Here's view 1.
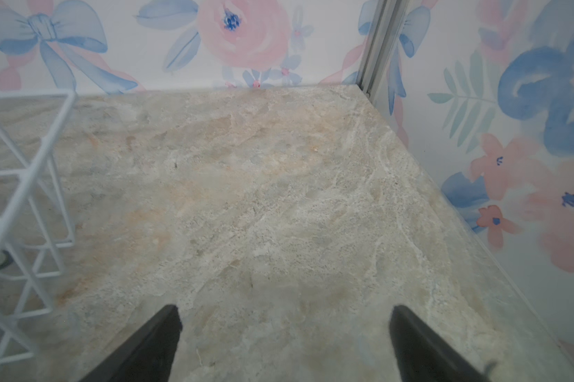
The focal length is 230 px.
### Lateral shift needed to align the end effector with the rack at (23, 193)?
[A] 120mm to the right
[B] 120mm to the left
[B] 120mm to the left

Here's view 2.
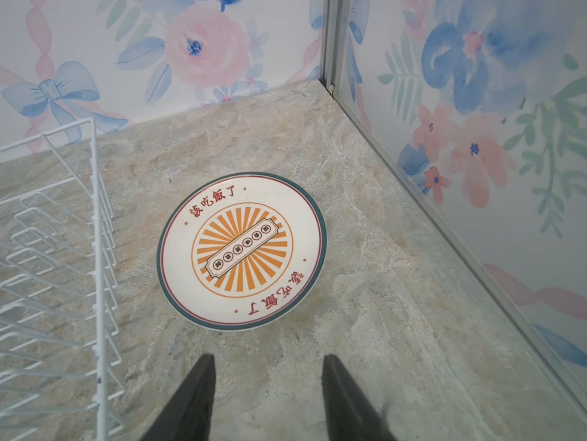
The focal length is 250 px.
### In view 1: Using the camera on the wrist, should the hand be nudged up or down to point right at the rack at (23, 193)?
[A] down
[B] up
[B] up

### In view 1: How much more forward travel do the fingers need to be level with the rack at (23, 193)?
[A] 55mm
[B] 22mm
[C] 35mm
[C] 35mm

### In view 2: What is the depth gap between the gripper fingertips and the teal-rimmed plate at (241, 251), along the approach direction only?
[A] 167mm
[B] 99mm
[A] 167mm

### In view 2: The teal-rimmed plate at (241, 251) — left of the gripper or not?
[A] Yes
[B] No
[A] Yes

